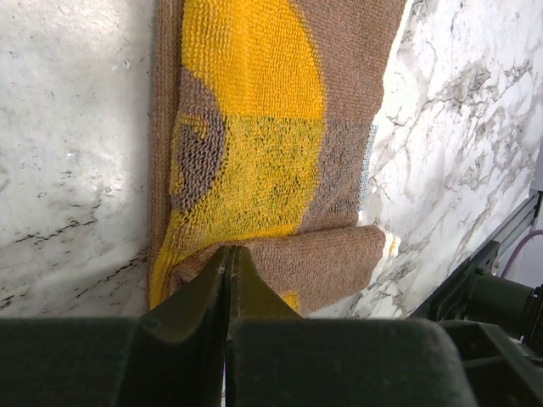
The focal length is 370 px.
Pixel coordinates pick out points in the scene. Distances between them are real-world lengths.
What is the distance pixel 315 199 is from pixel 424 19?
0.149 m

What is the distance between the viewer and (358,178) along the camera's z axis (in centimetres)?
19.9

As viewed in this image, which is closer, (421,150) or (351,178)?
(351,178)

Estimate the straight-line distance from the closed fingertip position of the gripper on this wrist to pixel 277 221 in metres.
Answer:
0.026

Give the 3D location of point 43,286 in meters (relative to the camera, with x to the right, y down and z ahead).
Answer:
(-0.070, 0.025, 0.108)

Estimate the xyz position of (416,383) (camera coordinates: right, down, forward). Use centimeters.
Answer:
(1.2, 1.5, 3.1)

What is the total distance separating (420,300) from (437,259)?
1.71 inches

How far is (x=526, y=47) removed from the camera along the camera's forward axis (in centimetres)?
40.3

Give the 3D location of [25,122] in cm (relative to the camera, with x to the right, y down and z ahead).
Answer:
(-6.6, -2.2, 9.5)

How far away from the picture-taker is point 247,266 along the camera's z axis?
11.6 centimetres

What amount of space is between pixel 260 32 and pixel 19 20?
7.3cm

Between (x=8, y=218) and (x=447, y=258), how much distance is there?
15.58 inches

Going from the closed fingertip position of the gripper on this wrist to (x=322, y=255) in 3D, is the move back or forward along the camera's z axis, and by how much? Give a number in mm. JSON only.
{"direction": "forward", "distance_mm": 25}

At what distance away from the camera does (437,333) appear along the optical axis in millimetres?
35

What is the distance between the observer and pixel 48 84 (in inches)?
3.80

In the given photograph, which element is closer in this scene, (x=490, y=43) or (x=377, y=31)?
(x=377, y=31)

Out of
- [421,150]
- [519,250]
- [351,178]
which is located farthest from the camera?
[519,250]

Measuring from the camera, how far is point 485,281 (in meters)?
0.442

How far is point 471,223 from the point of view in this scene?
0.423 metres

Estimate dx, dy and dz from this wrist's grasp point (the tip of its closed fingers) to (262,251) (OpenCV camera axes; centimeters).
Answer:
(1.3, -0.1, 0.4)

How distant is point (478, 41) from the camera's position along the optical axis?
0.309 m

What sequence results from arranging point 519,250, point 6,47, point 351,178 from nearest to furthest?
point 6,47
point 351,178
point 519,250

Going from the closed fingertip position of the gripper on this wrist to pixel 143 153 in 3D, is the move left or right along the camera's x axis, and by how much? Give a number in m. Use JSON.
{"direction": "left", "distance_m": 0.026}

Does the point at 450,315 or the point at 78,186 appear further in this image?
the point at 450,315

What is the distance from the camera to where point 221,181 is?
13.3 centimetres

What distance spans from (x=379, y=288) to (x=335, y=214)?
126 mm

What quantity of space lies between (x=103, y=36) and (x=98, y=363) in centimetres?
10.2
